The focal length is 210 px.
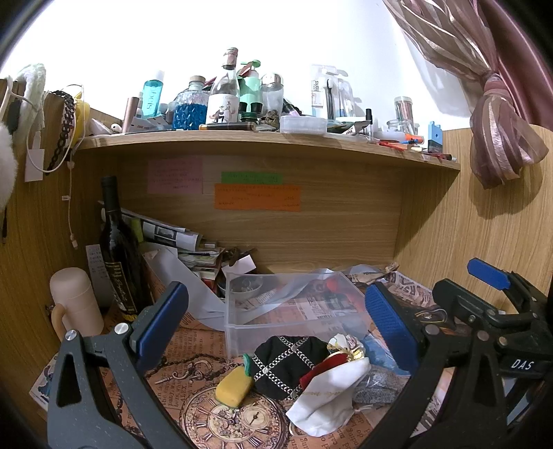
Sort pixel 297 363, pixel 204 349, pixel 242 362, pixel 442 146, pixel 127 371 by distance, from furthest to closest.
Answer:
pixel 442 146
pixel 204 349
pixel 242 362
pixel 297 363
pixel 127 371

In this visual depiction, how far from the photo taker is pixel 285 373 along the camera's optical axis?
0.21 m

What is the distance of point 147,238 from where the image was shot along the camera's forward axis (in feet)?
1.16

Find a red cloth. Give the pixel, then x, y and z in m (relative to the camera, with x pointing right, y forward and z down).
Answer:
(319,368), at (0.049, 0.199, 0.166)

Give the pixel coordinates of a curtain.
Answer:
[498, 137]

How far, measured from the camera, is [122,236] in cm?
26.8

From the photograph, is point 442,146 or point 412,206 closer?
point 442,146

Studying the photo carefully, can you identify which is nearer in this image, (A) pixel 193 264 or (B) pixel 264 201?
(A) pixel 193 264

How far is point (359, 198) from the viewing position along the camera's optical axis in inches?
21.14

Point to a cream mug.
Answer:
(74, 304)

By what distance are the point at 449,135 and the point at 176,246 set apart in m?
0.65

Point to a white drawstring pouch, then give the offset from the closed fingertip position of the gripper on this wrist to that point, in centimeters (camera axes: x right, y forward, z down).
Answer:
(328,397), offset (5.6, 3.5, 15.2)

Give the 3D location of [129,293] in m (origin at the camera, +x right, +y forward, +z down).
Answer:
(-0.236, 0.267, 0.113)

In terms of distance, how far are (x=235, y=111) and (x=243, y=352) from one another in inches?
14.77

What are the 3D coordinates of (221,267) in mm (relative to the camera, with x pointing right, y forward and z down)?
(-124, 456, 99)

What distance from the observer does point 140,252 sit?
0.986 ft

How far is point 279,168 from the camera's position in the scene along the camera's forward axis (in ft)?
1.61

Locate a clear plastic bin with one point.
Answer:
(294, 311)

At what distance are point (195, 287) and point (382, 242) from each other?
51.7cm

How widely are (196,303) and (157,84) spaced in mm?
448

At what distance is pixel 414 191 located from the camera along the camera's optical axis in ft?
1.61

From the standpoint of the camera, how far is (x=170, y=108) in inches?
14.12

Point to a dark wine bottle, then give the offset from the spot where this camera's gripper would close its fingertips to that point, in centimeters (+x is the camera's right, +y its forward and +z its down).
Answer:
(117, 255), offset (-24.3, 12.5, 1.5)
